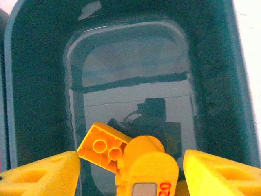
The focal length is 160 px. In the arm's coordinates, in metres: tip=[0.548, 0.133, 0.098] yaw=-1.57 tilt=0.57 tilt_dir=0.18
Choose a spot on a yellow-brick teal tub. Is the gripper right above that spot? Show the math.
Yellow-brick teal tub: at (37, 81)
Going straight down, the gripper lands at: (135, 147)
Error right in the image ≈ -0.089 m
Error up in the image ≈ 0.055 m
Image right, in the arm's axes = (cos(yaw), sin(yaw)) = (cos(-1.57), sin(-1.57)) = (0.001, -1.000)
Image up, in the arm's axes = (-sin(yaw), cos(yaw)) = (1.000, 0.001)
Move = error right * image right + error up * image up = -0.089 * (0.001, -1.000) + 0.055 * (1.000, 0.001) = (0.055, 0.089) m
Goal = tip + move = (0.548, 0.133) + (0.055, 0.089) = (0.603, 0.222) m
Length of the move = sqrt(0.055^2 + 0.089^2) = 0.105 m
Lined up (within 0.02 m)? 0.105 >= 0.02, so no
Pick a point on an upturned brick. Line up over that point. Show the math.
Upturned brick: at (104, 144)
Going straight down, the gripper lands at: (135, 147)
Error right in the image ≈ -0.029 m
Error up in the image ≈ -0.001 m
Image right, in the arm's axes = (cos(yaw), sin(yaw)) = (cos(-1.57), sin(-1.57)) = (0.001, -1.000)
Image up, in the arm's axes = (-sin(yaw), cos(yaw)) = (1.000, 0.001)
Move = error right * image right + error up * image up = -0.029 * (0.001, -1.000) + (-0.001) * (1.000, 0.001) = (-0.001, 0.029) m
Goal = tip + move = (0.548, 0.133) + (-0.001, 0.029) = (0.547, 0.162) m
Length of the move = sqrt((-0.001)^2 + 0.029^2) = 0.029 m
Lined up to begin with (within 0.02 m)? 0.029 >= 0.02, so no
